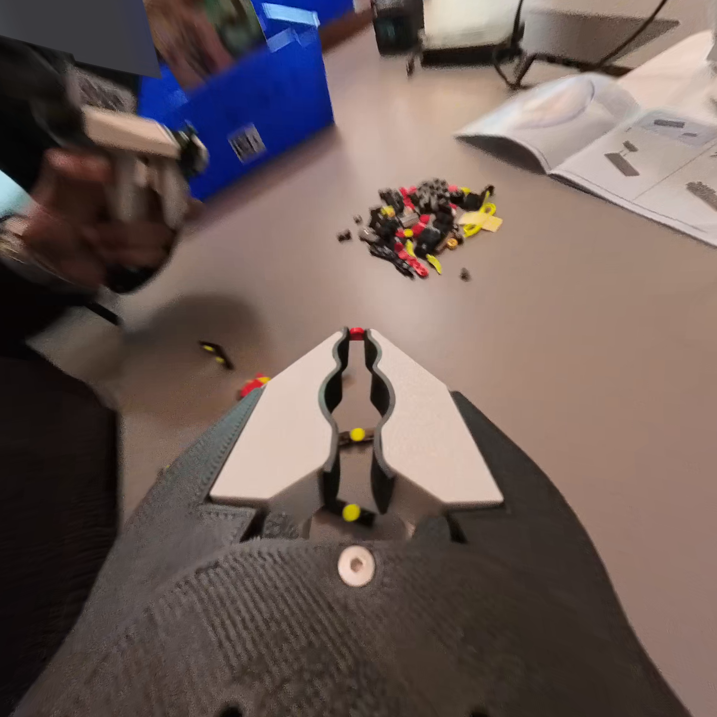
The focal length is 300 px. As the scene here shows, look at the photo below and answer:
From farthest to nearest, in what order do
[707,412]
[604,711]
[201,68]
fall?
[201,68] → [707,412] → [604,711]

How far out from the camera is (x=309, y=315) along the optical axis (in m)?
0.262

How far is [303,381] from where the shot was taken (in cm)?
9.8

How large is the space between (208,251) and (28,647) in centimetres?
34.2

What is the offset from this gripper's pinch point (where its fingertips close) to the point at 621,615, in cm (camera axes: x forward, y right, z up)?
(-10.5, 4.2, -5.5)

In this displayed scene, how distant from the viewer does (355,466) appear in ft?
0.613

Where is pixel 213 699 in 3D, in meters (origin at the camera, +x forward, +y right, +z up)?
(0.038, -0.018, -0.042)

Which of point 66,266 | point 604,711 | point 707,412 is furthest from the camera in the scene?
point 66,266

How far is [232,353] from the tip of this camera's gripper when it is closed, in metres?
0.157

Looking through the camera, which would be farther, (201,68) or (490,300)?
(201,68)

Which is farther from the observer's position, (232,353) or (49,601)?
(232,353)

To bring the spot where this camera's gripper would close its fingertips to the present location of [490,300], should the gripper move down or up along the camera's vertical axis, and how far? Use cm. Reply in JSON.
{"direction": "up", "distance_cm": 2.8}

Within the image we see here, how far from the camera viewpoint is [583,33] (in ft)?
1.219

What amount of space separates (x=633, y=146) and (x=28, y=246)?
1.595 ft

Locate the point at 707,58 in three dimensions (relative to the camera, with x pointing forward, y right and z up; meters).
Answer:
(0.273, 0.316, 0.272)

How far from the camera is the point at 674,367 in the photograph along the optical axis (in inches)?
6.57

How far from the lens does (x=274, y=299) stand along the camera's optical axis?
28.3cm

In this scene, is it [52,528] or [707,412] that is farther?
[52,528]

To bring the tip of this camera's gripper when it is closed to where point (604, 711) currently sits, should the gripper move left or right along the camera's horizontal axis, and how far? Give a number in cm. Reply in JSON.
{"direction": "right", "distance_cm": 3.0}

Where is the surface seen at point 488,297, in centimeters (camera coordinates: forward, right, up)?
(22.2, 9.6, 4.5)

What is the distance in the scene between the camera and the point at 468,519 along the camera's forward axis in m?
0.061

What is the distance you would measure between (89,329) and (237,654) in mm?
426

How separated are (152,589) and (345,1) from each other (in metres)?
0.943

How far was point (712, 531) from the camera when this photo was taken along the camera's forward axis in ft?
0.433

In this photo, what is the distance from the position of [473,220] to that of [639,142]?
146mm

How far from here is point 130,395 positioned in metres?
0.270

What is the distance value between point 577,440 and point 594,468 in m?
0.015
